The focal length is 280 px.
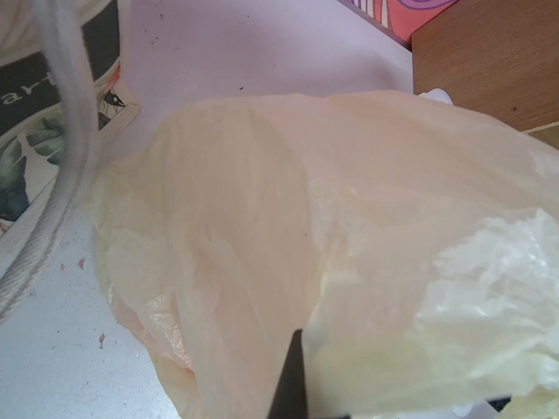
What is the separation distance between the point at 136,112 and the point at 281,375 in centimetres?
28.4

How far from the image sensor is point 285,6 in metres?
0.391

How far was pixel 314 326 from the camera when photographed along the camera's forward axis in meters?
0.089

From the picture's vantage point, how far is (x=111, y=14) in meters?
0.157

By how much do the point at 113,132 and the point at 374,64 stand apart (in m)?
0.428

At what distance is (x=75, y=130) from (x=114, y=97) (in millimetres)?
154

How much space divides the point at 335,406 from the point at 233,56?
1.188 feet

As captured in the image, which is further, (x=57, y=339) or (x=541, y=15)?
(x=541, y=15)

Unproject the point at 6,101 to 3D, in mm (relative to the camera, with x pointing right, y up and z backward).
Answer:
(-135, 51, -150)

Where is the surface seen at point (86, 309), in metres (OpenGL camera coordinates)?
(-0.161, -0.078, -0.260)

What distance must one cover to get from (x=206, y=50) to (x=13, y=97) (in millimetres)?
219

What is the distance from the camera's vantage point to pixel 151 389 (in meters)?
0.278

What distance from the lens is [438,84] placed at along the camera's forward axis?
0.482 metres

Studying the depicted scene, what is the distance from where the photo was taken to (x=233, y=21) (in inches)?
13.69

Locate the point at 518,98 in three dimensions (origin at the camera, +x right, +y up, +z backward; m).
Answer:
(0.353, 0.154, -0.368)

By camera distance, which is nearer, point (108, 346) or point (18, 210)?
point (18, 210)

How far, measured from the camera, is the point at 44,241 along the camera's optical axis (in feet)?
0.555

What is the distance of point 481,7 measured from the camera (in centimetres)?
42.3

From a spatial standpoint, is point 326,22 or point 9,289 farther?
point 326,22

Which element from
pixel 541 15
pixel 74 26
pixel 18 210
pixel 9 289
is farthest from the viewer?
pixel 541 15

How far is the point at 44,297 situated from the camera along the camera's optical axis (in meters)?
0.247

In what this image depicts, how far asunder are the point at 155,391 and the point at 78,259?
0.429 feet

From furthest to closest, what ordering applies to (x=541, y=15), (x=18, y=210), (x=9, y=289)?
1. (x=541, y=15)
2. (x=18, y=210)
3. (x=9, y=289)
